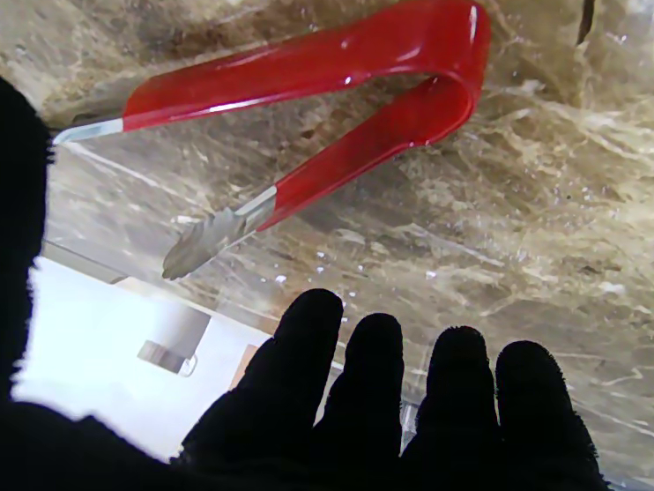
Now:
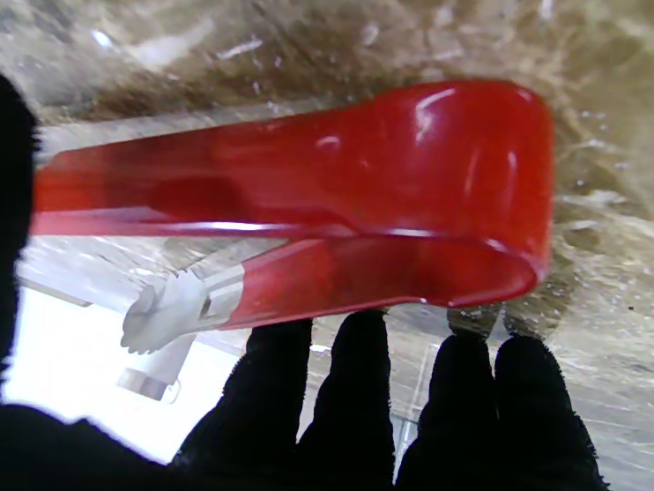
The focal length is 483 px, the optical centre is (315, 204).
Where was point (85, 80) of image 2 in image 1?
[180, 16]
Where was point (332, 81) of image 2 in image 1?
[354, 4]
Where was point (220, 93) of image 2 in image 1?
[277, 20]
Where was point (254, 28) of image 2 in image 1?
out of view
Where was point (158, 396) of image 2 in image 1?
[176, 369]
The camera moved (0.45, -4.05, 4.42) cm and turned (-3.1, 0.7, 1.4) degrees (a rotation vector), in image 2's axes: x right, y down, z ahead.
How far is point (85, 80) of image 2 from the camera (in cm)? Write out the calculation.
In image 1: (180, 16)
Lens distortion: small
Without the rotation = (180, 16) rotated by (3.1, -0.7, -1.4) degrees = (165, -12)
Parallax in y = -12 - 80 = -92 px
Pixels from centre = -12 - 204 = -216 px
Depth = (focal length * move down - pixels from centre * move ahead) / parallax = (483 * (-4.05) - (-216) * 4.42) / (-92) = (-1956.15 - (-954.72)) / (-92) = -1001.43 / (-92) = 10.9 cm
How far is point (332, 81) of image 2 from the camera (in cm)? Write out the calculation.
In image 1: (354, 4)
Lens distortion: small
Without the rotation = (354, 4) rotated by (3.1, -0.7, -1.4) degrees = (344, -28)
Parallax in y = -28 - 81 = -109 px
Pixels from centre = -28 - 204 = -232 px
Depth = (focal length * move down - pixels from centre * move ahead) / parallax = (483 * (-4.05) - (-232) * 4.42) / (-109) = (-1956.15 - (-1025.44)) / (-109) = -930.71 / (-109) = 8.5 cm
